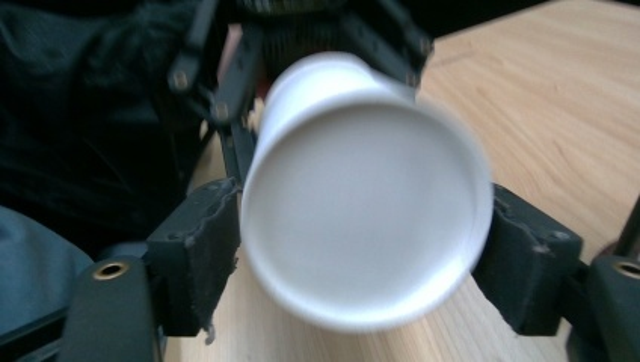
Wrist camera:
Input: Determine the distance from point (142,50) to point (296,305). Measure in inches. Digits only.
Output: 12.4
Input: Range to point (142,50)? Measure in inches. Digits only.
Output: 12.2
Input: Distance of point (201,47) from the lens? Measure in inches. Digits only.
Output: 5.5
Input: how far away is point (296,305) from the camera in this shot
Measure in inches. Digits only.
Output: 3.5
